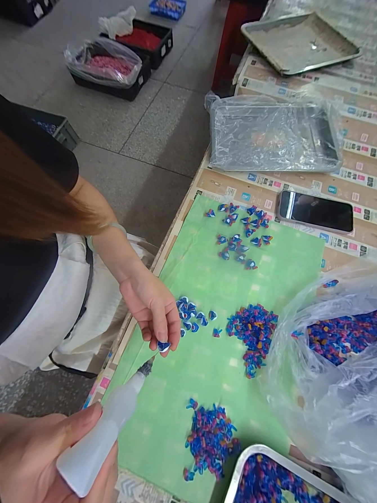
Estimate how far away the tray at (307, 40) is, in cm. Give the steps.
Opposite edges: (241, 27), (359, 53)
Real span ≈ 36.8 cm
Span in pixels = √((359 - 241)² + (53 - 27)²) = 121 px
Focal length ≈ 160 px
Depth = focal length × real span / span in pixels = 160 × 36.8 / 121 = 48.7 cm
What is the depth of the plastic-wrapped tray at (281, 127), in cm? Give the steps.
Opposite edges: (209, 133), (341, 135)
Real span ≈ 33.0 cm
Span in pixels = √((341 - 209)² + (135 - 133)²) = 132 px
Depth = focal length × real span / span in pixels = 160 × 33.0 / 132 = 40.0 cm
